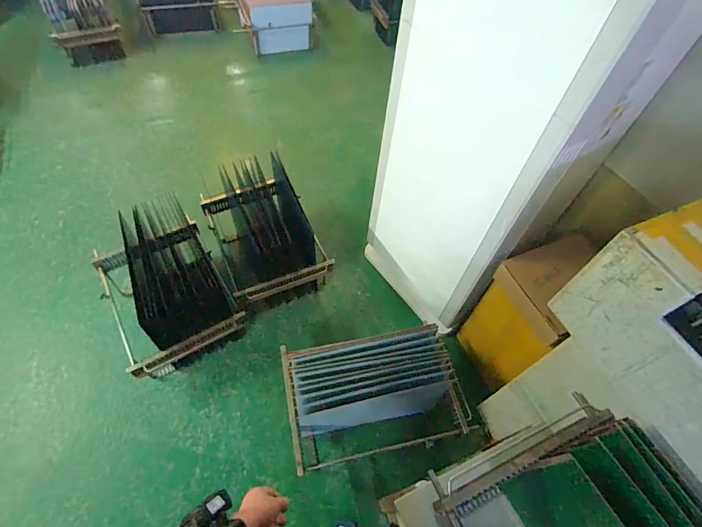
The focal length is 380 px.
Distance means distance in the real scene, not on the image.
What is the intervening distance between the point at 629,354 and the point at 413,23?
92.7cm

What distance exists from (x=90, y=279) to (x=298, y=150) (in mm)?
1365

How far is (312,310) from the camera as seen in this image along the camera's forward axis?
66.73 inches

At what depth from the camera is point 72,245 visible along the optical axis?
1.771m

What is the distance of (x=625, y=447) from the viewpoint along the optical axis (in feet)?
2.089

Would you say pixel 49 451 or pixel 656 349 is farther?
pixel 49 451

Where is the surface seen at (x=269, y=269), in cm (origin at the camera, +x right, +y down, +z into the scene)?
(-33.6, 2.4, 155.3)

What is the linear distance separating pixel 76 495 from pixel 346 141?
208.9 cm

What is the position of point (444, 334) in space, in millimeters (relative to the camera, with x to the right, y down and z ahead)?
(394, 300, 1583)

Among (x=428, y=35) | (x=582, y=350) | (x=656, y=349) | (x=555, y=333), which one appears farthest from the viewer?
(x=555, y=333)

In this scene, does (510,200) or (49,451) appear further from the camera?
(49,451)

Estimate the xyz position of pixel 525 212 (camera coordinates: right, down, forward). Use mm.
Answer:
(469, -138, 1013)

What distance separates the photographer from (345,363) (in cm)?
126.9

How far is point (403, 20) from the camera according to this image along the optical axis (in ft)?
3.384

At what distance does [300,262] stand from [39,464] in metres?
1.142

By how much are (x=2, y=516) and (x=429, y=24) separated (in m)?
1.976

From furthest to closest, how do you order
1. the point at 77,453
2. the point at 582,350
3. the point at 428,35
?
the point at 77,453 > the point at 428,35 > the point at 582,350

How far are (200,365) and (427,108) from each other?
4.122ft

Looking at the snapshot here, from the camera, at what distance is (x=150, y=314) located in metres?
1.267

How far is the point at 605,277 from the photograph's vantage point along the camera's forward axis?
0.700 m

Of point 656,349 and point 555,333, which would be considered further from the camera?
point 555,333

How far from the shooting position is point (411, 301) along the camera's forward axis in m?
1.716

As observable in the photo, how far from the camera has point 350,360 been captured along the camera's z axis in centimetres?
127.1
